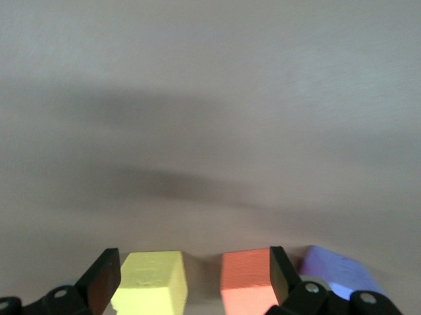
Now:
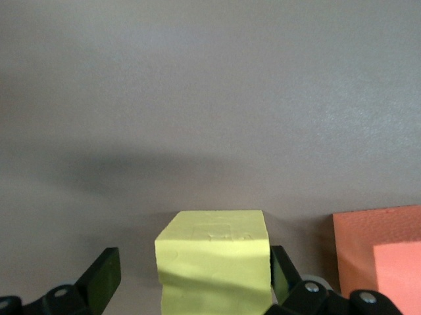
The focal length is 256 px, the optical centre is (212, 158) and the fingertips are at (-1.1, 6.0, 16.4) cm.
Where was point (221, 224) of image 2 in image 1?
[149, 270]
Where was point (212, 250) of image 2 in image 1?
[138, 293]
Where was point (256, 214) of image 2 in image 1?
[173, 257]
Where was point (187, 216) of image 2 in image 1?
[132, 261]
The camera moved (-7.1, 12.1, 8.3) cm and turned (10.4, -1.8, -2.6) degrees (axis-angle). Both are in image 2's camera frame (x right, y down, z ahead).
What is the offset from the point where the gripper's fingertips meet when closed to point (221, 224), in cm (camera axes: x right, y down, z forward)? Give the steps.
In image 1: (149, 270)
Lens distortion: small
With the camera's turn undone = (149, 270) rotated by (-10.4, 1.8, 2.6) degrees = (145, 326)
Disparity in y = 326 - 224 = 102 px
Pixels from centre = 326 - 158 = 168 px
Depth = (focal length × move down - pixels from centre × move ahead) / disparity = (256 × 12.1 - 168 × 8.3) / 102 = (3097.6 - 1394.4) / 102 = 1703.2 / 102 = 16.7 cm
Right of the camera = (x - centre x) × depth / focal length = (221 - 212) × 16.7 / 256 = 0.6 cm
Down from the camera = (y - centre y) × depth / focal length = (224 - 158) × 16.7 / 256 = 4.3 cm
Offset = (right, down, depth) - fingertips = (0.6, 4.3, 16.7) - (-1.1, 6.0, 16.4) = (1.7, -1.7, 0.3) cm
If I closed now, would that point be between the fingertips? maybe
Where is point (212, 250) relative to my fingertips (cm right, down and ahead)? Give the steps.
In image 1: (138, 293)
Lens distortion: small
With the camera's turn undone = (138, 293) rotated by (-10.4, 1.8, 2.6) degrees = (130, 354)
Disparity in y = 354 - 250 = 104 px
Pixels from centre = 354 - 158 = 196 px
Depth = (focal length × move down - pixels from centre × move ahead) / disparity = (256 × 12.1 - 196 × 8.3) / 104 = (3097.6 - 1626.8) / 104 = 1470.8 / 104 = 14.1 cm
Right of the camera = (x - centre x) × depth / focal length = (212 - 212) × 14.1 / 256 = 0.0 cm
Down from the camera = (y - centre y) × depth / focal length = (250 - 158) × 14.1 / 256 = 5.1 cm
Offset = (right, down, depth) - fingertips = (0.0, 5.1, 14.1) - (-1.1, 6.0, 16.4) = (1.1, -0.9, -2.3) cm
If I closed now, would that point be between the fingertips? maybe
